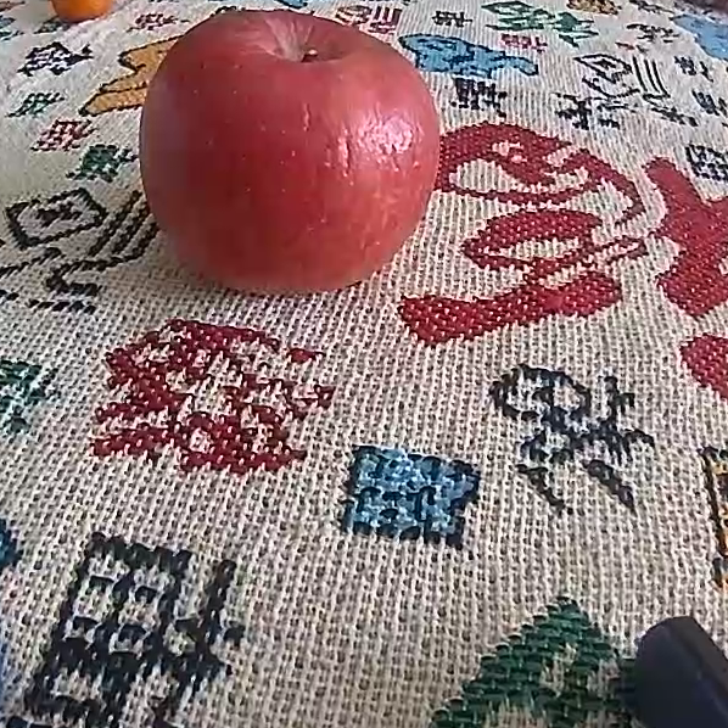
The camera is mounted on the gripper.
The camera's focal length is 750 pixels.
Question: Ignore everything else; how wide is the red apple near (x=286, y=130), in meters?
Answer: It measures about 0.061 metres.

Question: The red apple near (x=286, y=130) is how far from the camera, in meters?
Answer: 0.132 metres, roughly.

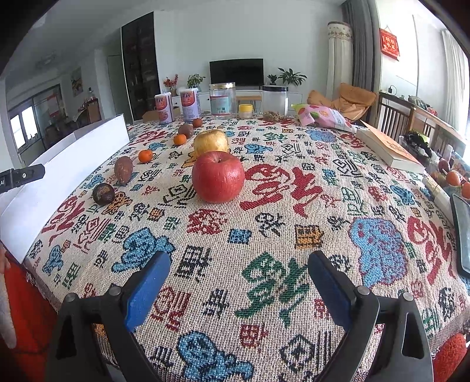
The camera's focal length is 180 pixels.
Question: The book near (x=384, y=146) is how far from the camera, in meters?
Answer: 0.317 metres, roughly.

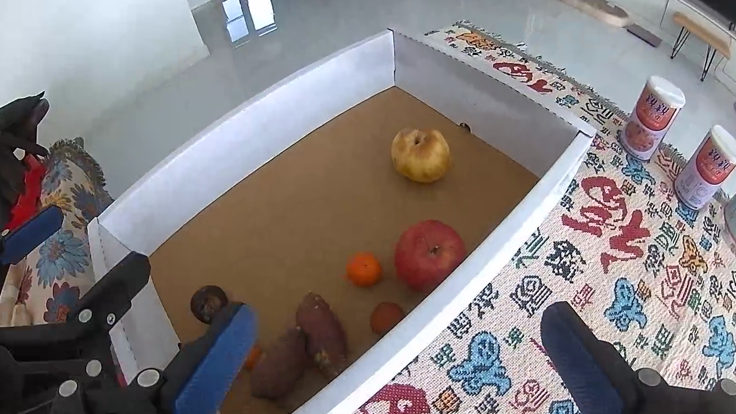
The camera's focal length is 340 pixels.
Question: The sweet potato near (x=325, y=336) is how far from the camera, in meters?
Answer: 0.264 metres, roughly.

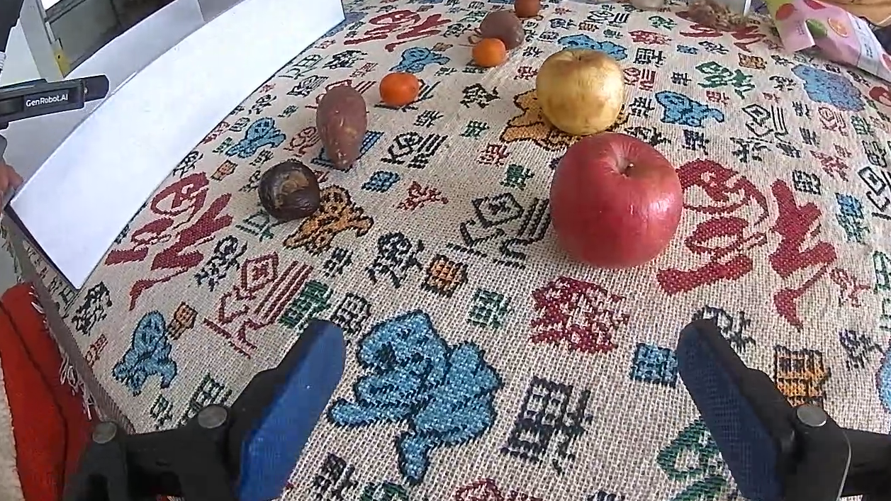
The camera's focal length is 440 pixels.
Question: The snack bag near (x=803, y=20) is how far from the camera, in meters?
Answer: 0.387 metres, roughly.

